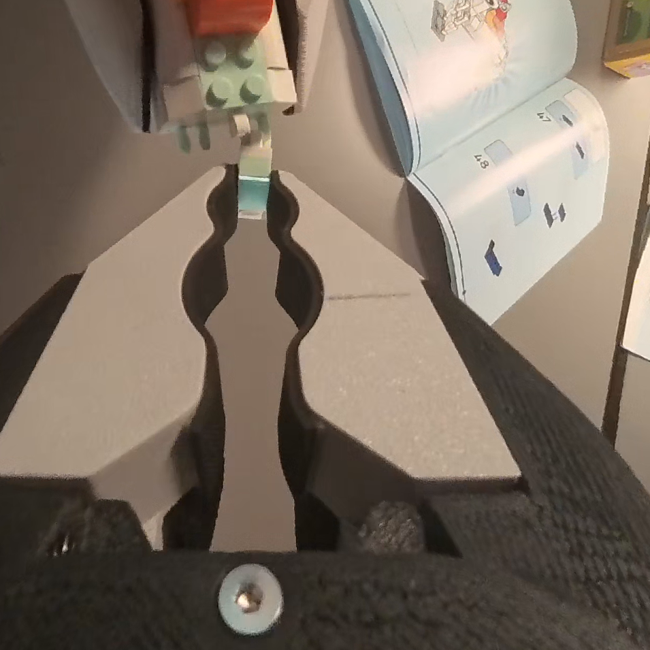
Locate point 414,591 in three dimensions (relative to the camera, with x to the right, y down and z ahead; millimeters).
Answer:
(7, 23, 58)

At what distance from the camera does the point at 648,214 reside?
491mm

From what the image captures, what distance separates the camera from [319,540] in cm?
31.6

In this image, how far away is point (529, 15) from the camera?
0.333 meters

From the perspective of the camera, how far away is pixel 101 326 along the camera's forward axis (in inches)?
3.28

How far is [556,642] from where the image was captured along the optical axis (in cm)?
5.7

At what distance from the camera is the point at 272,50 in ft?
0.374

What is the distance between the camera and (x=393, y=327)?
0.089 meters

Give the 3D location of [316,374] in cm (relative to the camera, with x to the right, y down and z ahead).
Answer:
(-0.2, 0.6, 8.0)

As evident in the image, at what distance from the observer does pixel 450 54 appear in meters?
0.297

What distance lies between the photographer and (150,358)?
3.13 inches
